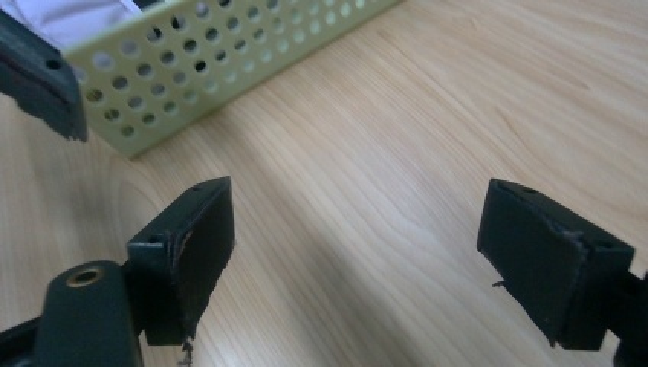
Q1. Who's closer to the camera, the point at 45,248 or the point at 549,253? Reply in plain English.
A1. the point at 549,253

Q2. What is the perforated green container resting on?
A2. A wood-grain surface

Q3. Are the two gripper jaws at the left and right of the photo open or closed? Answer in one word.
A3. Open

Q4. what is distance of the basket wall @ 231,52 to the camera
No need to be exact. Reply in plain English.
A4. It's about 216 millimeters away.

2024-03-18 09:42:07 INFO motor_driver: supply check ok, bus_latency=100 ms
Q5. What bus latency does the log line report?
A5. 100 ms

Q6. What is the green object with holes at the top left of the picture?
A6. A plastic basket

